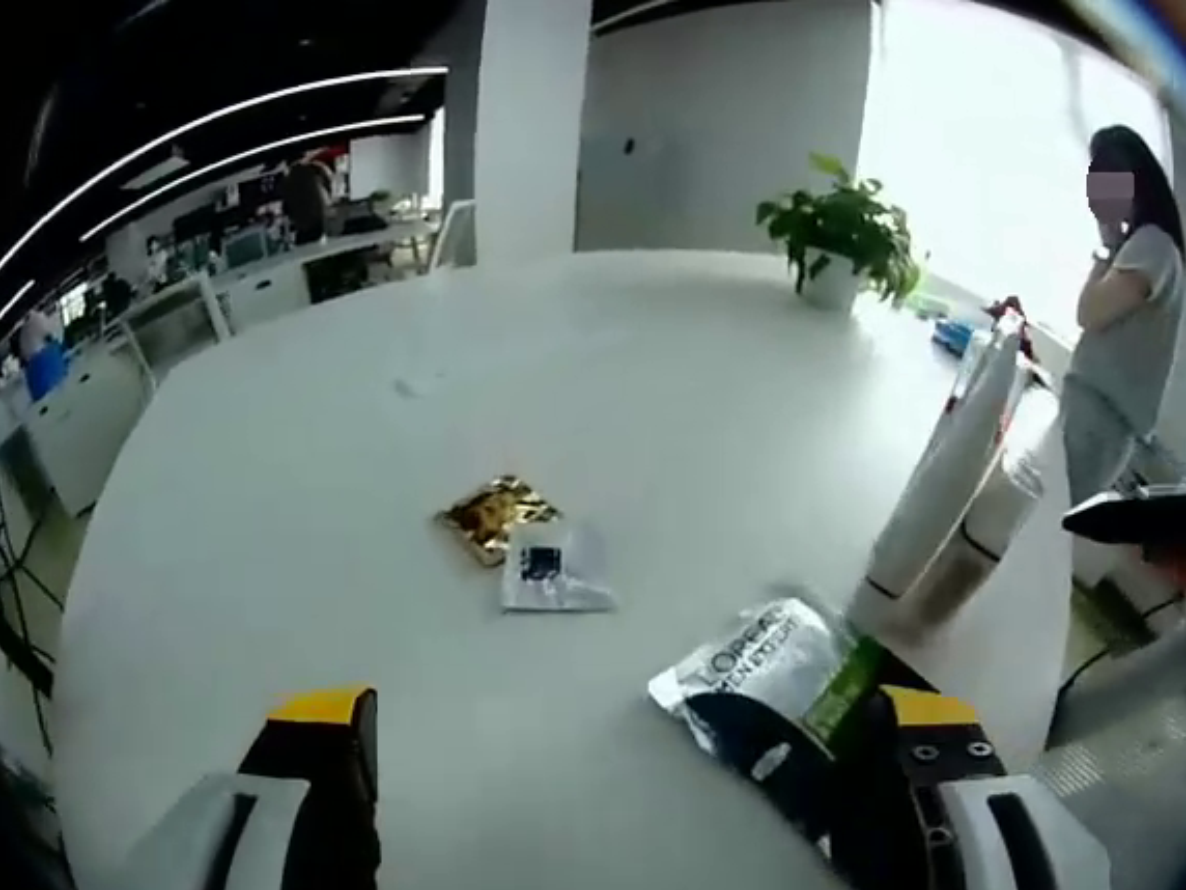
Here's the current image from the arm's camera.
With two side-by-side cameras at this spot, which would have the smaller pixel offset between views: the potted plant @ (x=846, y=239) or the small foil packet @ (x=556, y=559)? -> the potted plant
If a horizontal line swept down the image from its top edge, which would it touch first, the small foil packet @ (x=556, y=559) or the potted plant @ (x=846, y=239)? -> the potted plant
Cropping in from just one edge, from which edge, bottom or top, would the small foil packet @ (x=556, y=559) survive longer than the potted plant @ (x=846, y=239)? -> top
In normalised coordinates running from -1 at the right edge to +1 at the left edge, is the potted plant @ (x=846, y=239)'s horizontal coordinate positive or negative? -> negative
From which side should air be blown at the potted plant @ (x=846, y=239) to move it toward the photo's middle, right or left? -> right
